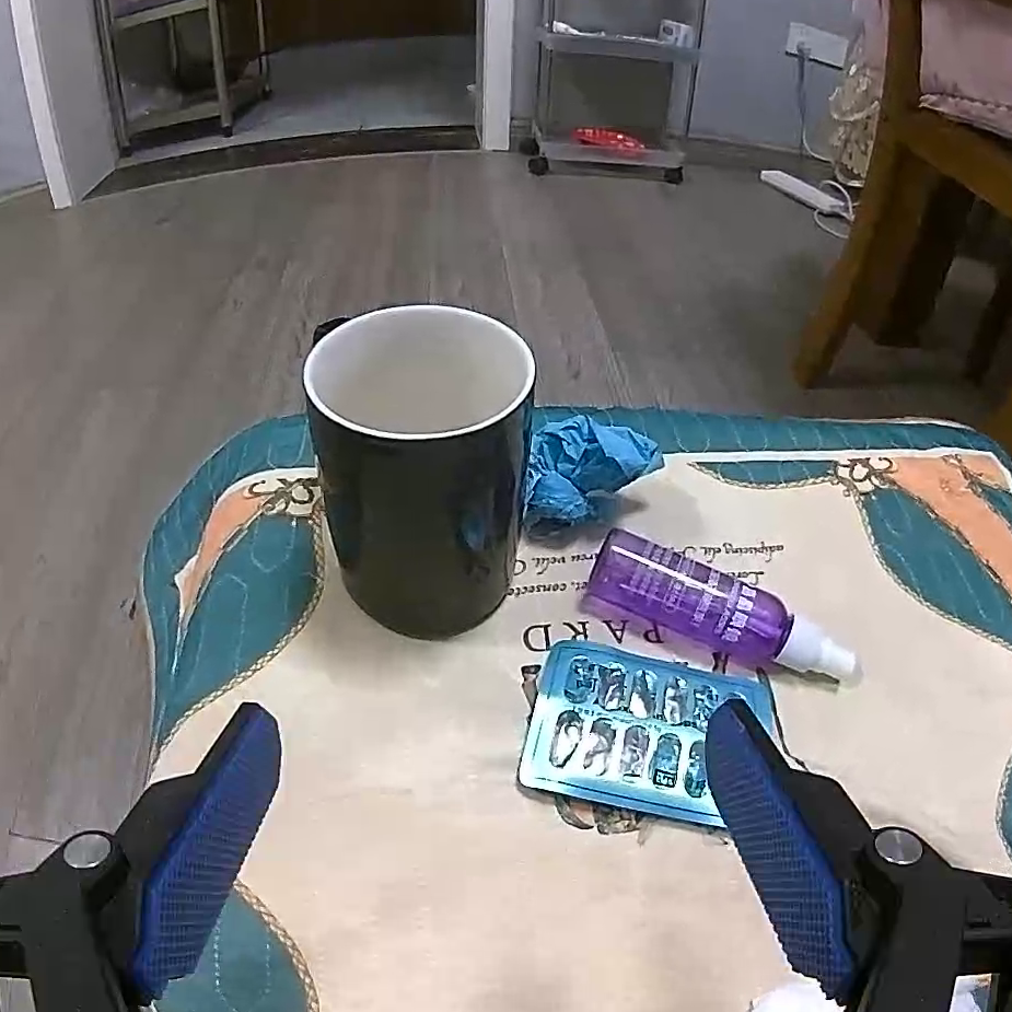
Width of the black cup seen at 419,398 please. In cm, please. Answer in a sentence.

To grasp the black cup seen at 419,398, the gripper must open about 7.1 cm.

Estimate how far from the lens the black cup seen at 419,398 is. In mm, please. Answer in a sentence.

Seen from the camera, the black cup seen at 419,398 lies at a depth of 256 mm.

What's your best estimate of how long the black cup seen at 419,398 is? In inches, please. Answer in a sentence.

Measured end to end, the black cup seen at 419,398 is approximately 5.4 in.

